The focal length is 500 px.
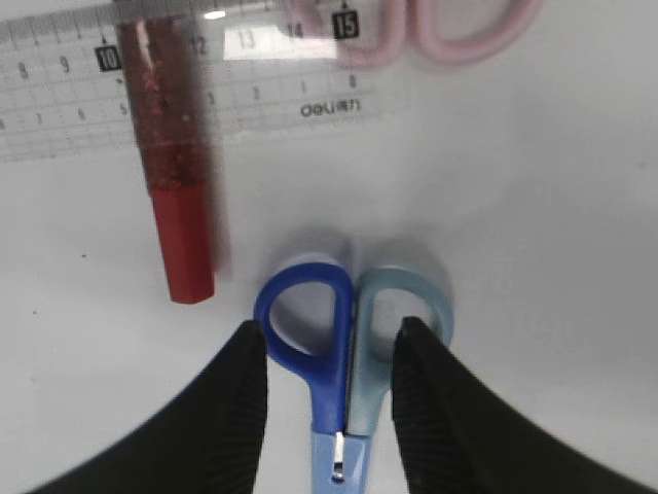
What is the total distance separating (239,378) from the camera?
0.089 meters

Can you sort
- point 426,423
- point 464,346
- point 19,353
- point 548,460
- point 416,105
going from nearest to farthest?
point 548,460
point 426,423
point 416,105
point 464,346
point 19,353

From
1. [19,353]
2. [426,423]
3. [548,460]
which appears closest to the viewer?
[548,460]

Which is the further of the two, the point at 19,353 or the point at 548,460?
the point at 19,353

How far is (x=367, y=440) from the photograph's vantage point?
0.490 ft

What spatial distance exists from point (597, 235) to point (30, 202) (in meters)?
0.148

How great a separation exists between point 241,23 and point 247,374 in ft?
0.222

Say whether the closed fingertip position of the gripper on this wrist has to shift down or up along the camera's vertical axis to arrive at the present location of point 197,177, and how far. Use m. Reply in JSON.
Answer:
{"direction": "up", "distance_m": 0.037}

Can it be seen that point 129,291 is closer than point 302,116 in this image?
No

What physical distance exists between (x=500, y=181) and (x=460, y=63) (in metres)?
0.030

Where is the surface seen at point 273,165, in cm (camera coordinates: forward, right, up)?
(12.6, -1.4, 1.6)

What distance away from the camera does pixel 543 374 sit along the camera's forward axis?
0.142 meters

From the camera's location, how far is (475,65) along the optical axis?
111 millimetres

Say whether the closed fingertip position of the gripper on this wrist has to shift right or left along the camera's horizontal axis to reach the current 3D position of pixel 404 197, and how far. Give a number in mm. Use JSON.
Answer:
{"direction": "right", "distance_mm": 19}

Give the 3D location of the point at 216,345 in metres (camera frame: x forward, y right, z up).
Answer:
(0.151, -0.034, -0.035)

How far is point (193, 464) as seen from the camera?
0.214 feet

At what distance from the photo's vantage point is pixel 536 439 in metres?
0.071

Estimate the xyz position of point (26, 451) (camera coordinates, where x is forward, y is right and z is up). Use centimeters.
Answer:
(18.2, -11.0, -8.0)

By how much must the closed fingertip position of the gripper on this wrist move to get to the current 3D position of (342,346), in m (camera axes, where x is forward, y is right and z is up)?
(0.016, 0.004, -0.007)

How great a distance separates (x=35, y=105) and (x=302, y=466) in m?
0.132

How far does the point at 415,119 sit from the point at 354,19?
2.9 centimetres

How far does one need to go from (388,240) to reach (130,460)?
8.1cm

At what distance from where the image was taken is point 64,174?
134 mm

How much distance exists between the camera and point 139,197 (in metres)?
0.134

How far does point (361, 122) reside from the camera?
0.119 metres

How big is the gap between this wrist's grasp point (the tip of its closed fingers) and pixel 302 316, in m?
0.022

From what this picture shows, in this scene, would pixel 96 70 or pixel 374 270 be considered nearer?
pixel 96 70
